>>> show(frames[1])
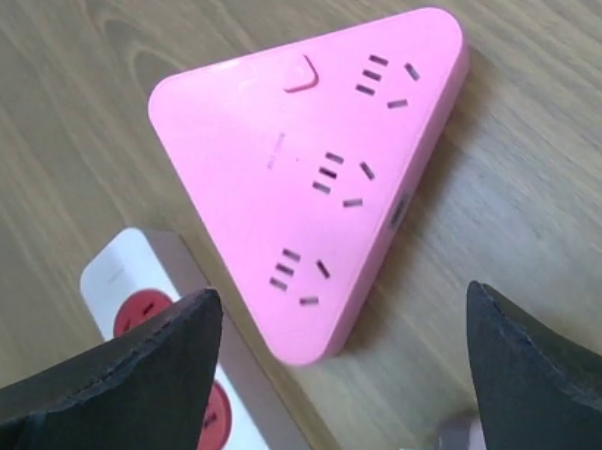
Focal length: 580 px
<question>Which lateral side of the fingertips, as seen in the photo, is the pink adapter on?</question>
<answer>left</answer>
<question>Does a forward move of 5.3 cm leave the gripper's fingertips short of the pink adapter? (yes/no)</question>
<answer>yes</answer>
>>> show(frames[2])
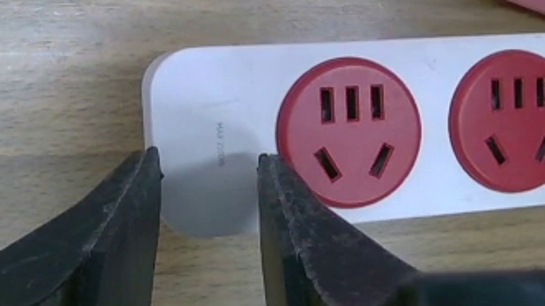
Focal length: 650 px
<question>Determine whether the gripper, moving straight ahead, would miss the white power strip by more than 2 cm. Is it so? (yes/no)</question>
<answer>no</answer>
